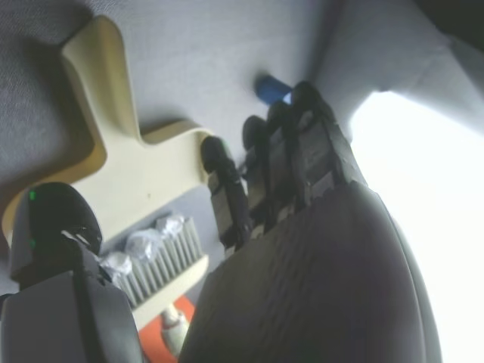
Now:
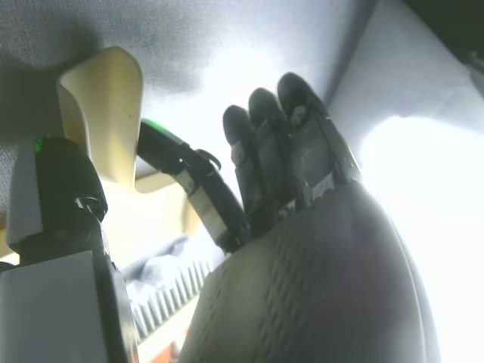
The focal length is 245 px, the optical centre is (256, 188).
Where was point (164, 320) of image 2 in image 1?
[152, 292]
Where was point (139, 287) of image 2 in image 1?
[122, 259]
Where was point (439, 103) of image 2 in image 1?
[418, 73]
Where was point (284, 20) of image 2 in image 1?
out of view
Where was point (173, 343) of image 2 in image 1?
[164, 313]
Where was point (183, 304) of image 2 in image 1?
[171, 277]
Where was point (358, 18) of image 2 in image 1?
out of view
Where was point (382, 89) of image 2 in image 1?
[363, 62]
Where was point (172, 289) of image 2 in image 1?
[156, 260]
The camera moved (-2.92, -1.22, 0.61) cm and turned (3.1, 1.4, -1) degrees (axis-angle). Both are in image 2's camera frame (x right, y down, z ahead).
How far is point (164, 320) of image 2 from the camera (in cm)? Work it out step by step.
In image 1: (152, 292)
Lens distortion: small
Without the rotation = (152, 292) rotated by (-3.1, -1.4, 1) degrees = (140, 307)
Parallax in x = 140 − 164 = -24 px
Pixels from centre = 140 − 256 = -116 px
Depth = (focal length × move right − pixels from centre × move ahead) / parallax = (245 × (-2.92) − (-116) × 0.61) / (-24) = (-715.4 − (-70.76)) / (-24) = -644.64 / (-24) = 26.9 cm
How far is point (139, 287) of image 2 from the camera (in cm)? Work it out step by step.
In image 1: (122, 259)
Lens distortion: small
Without the rotation = (122, 259) rotated by (-3.1, -1.4, 1) degrees = (110, 272)
Parallax in x = 110 − 139 = -29 px
Pixels from centre = 110 − 256 = -146 px
Depth = (focal length × move right − pixels from centre × move ahead) / parallax = (245 × (-2.92) − (-146) × 0.61) / (-29) = (-715.4 − (-89.06)) / (-29) = -626.34 / (-29) = 21.6 cm
